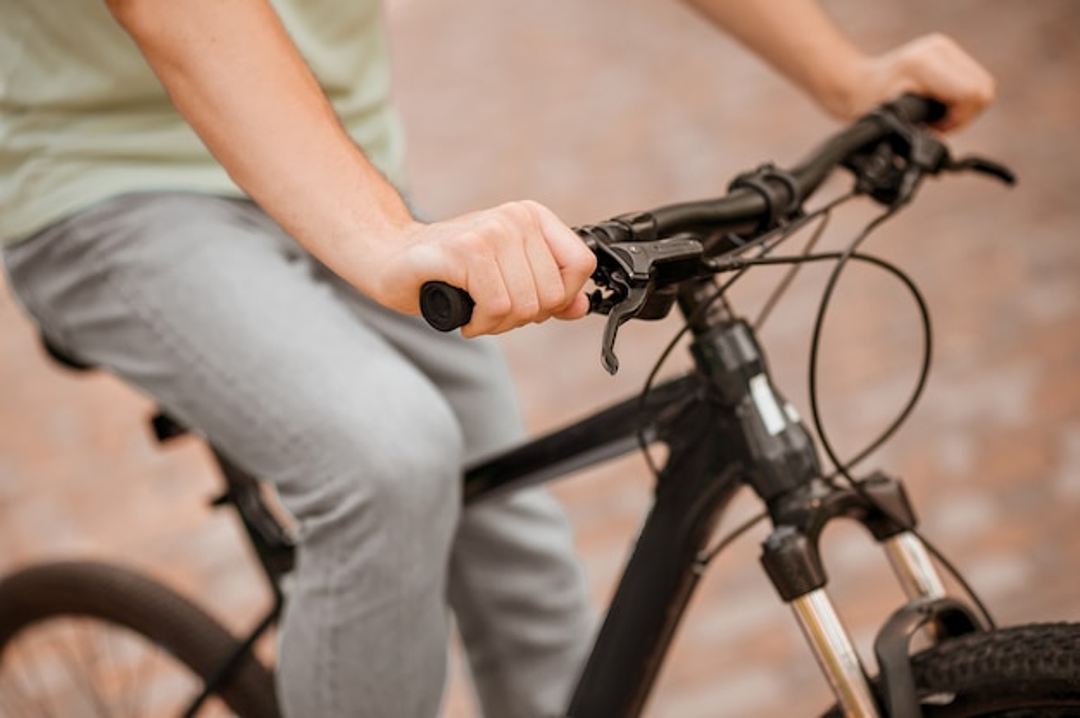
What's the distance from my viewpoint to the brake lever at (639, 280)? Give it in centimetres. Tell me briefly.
The depth of the brake lever at (639, 280) is 124.7cm.

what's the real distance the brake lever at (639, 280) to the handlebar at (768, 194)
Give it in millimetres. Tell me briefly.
Going straight from the brake lever at (639, 280) to the handlebar at (768, 194) covers 236mm.

